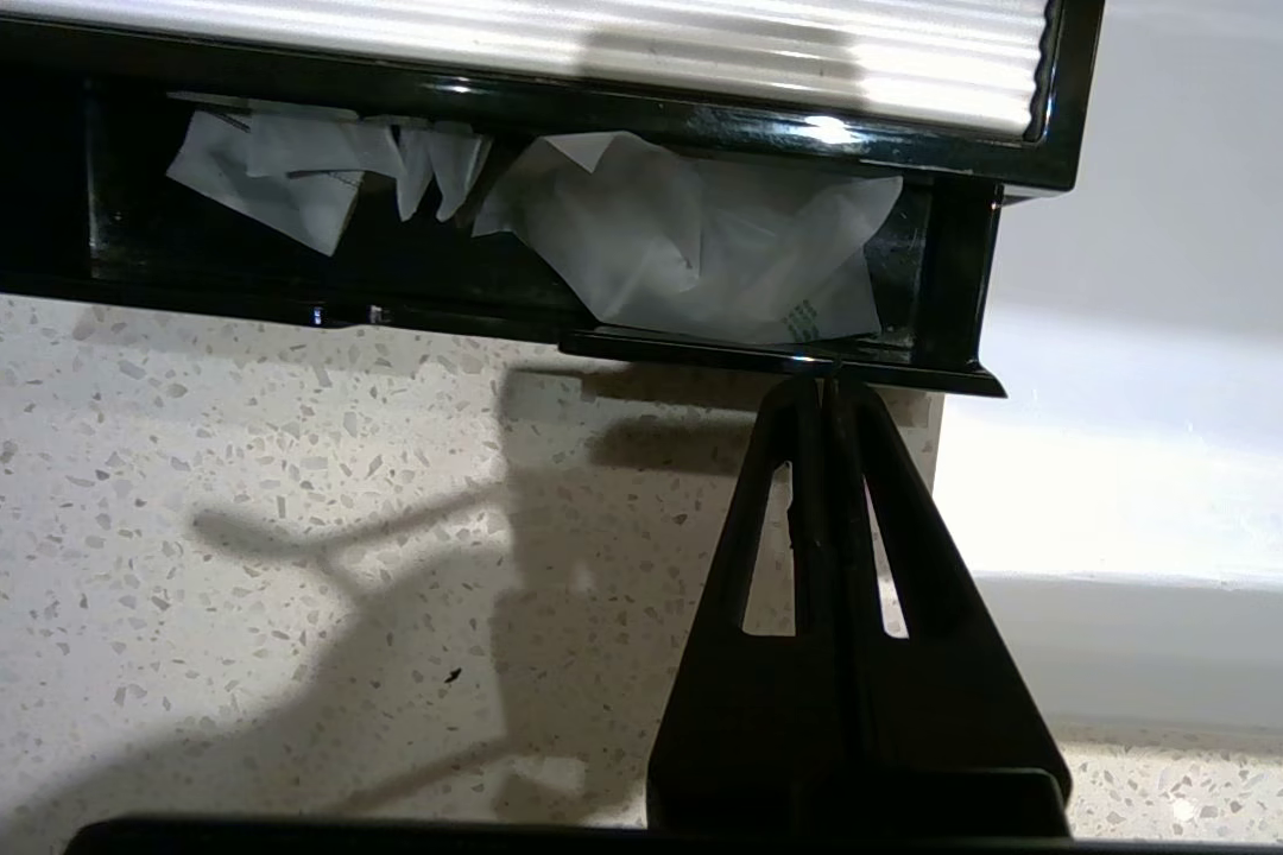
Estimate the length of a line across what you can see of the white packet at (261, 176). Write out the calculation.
Real size ≈ 3.9 cm
Edges: (184, 142), (348, 215)
Apparent size = √((348 - 184)² + (215 - 142)²) = 180 px
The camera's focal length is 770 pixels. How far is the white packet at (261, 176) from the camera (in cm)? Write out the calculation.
Depth = focal length × real size / apparent size = 770 × 3.9 / 180 = 16.7 cm
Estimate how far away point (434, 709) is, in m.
0.217
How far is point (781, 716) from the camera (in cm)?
7.3
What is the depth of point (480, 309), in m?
0.172
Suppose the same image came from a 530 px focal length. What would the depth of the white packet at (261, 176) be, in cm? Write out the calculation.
Depth = focal length × real size / apparent size = 530 × 3.9 / 180 = 11.5 cm
